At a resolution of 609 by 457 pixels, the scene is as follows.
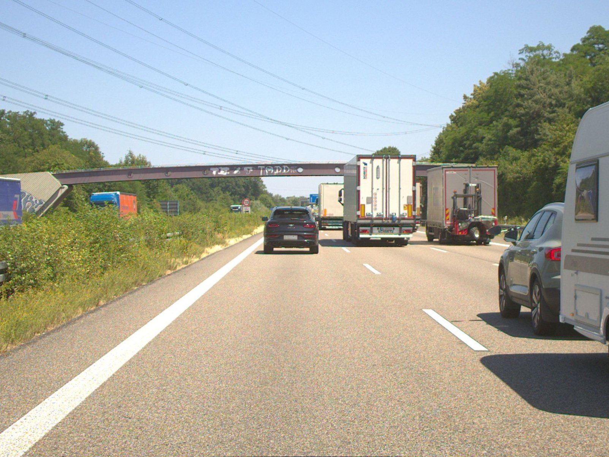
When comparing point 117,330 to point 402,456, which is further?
point 117,330

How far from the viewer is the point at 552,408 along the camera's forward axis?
10.1 meters

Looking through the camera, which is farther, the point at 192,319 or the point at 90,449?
the point at 192,319

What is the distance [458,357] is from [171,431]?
5.36 m

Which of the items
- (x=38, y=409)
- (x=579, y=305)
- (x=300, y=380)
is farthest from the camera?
(x=579, y=305)

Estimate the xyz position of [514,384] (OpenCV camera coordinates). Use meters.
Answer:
(1.85, 1.37, 11.52)

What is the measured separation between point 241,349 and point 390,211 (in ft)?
137

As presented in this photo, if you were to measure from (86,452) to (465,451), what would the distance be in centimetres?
239

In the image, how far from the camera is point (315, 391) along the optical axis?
11.2 m

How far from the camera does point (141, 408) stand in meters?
10.1

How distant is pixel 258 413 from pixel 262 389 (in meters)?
1.15

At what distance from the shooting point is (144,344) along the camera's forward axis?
14785 millimetres

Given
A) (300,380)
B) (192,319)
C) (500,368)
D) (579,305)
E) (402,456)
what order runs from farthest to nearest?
(192,319) > (579,305) > (500,368) > (300,380) > (402,456)

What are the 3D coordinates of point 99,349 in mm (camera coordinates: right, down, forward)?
(-2250, 1322, 14310)

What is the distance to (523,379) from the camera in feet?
38.9

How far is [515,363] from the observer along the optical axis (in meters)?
13.1

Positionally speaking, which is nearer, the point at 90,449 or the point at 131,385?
the point at 90,449

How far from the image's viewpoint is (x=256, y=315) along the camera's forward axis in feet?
62.5

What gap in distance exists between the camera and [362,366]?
12.9m

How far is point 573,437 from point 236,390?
10.9 feet

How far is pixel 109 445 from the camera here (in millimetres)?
8564

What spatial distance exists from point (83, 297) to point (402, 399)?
1005 centimetres

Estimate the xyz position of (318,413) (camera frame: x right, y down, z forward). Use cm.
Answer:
(11, 140, 995)
